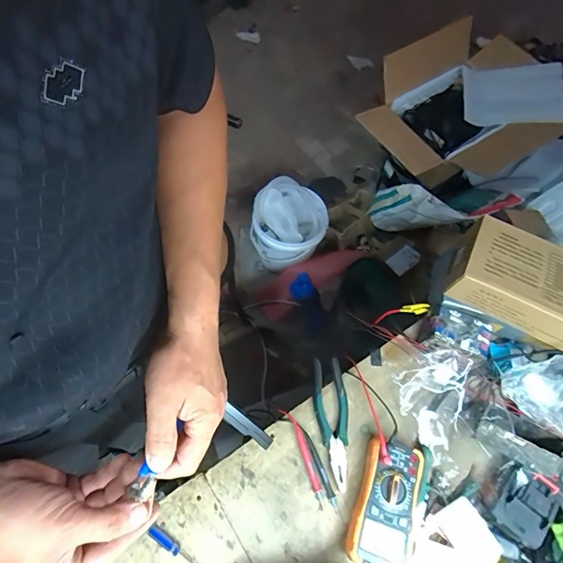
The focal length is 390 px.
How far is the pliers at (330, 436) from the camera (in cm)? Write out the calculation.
Opposite edges: (338, 360), (338, 490)
Physical size across the view ≈ 21.0 cm
Apparent size = 490 - 360 = 130 px
Depth = focal length · physical size / apparent size = 390 · 21.0 / 130 = 63.0 cm
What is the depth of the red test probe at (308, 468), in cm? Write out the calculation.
Opposite edges: (292, 417), (322, 508)
Physical size across the view ≈ 15.0 cm
Apparent size = √((322 - 292)² + (508 - 417)²) = 96 px
Depth = focal length · physical size / apparent size = 390 · 15.0 / 96 = 60.9 cm
